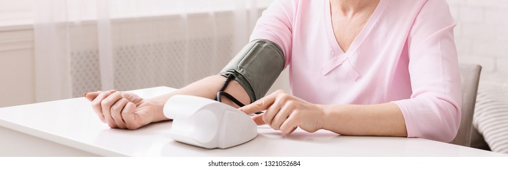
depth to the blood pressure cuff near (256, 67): 2.27 metres
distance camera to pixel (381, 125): 1.97 metres
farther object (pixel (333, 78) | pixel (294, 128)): Pixel (333, 78)
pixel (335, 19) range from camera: 2.34 metres
